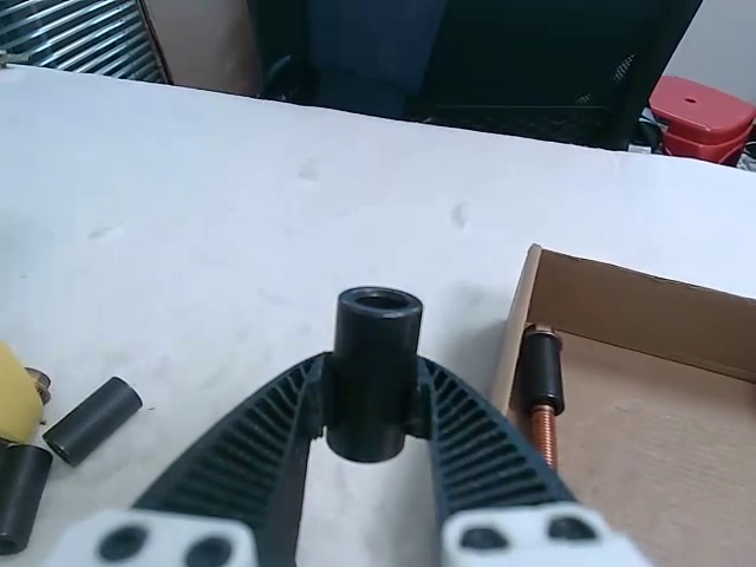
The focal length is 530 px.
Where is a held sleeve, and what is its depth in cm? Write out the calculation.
Location: (378, 349)
Edge pixels: (371, 462), (373, 287)
Apparent span = sqrt((373 - 371)^2 + (462 - 287)^2) = 175 px
Physical span ≈ 4.2 cm
Depth = focal length * physical span / apparent span = 530 * 4.2 / 175 = 12.7 cm
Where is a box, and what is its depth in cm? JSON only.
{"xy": [614, 284], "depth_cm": 25.1}
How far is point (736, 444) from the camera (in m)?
0.238
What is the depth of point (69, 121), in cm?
44.3
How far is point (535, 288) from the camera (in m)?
0.268
